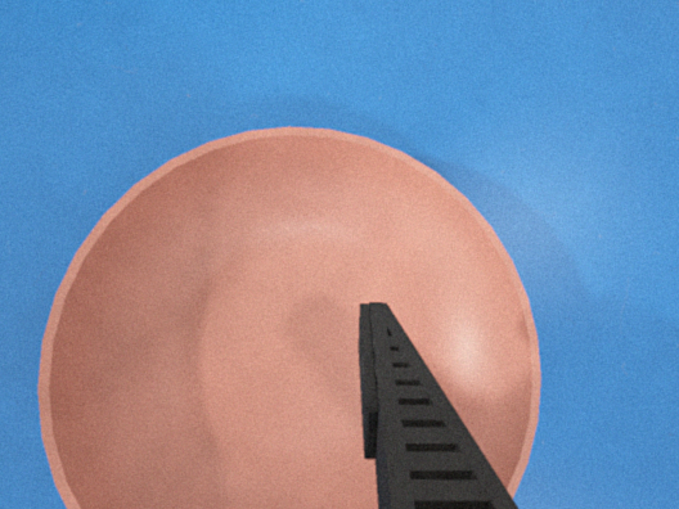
Of the two candidates, point (44, 163) and the bowl @ (261, 348), the one nearest the TCP is the bowl @ (261, 348).
The gripper is lined up with point (122, 44) once it moves 50 millimeters to the left and 45 millimeters up.
Point (302, 194) is located 86 millimeters from the end effector's fingertips.
The gripper's remaining advance to be level with point (122, 44) is 127 millimeters.
